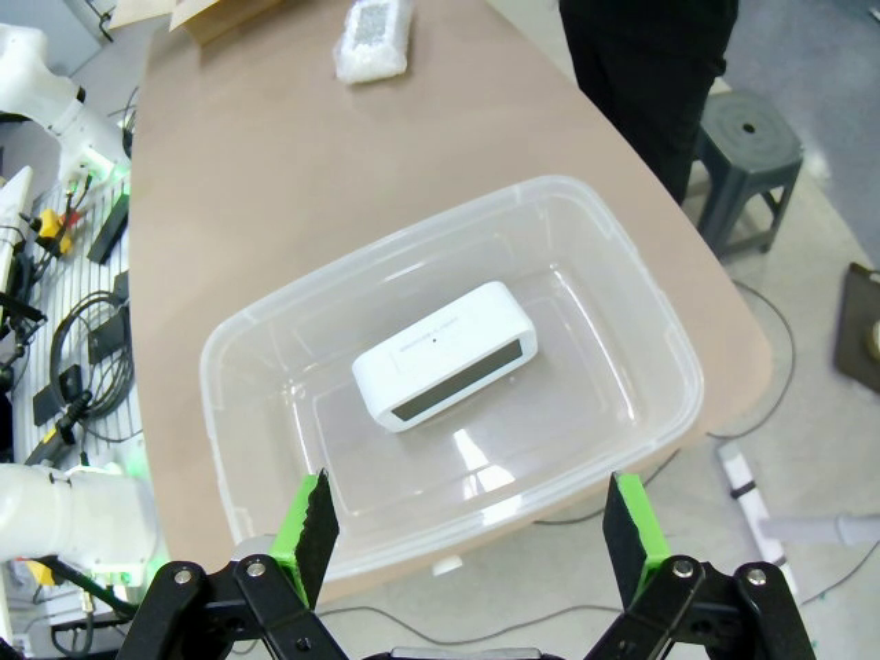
### how long the bare clock at x=444, y=355 in real life
[A] 13.2 cm
[B] 6.6 cm
[A]

### I want to know how far the bare clock at x=444, y=355 is from the camera.
[A] 24.4 cm
[B] 50.6 cm
[C] 16.9 cm
[D] 35.1 cm
[D]

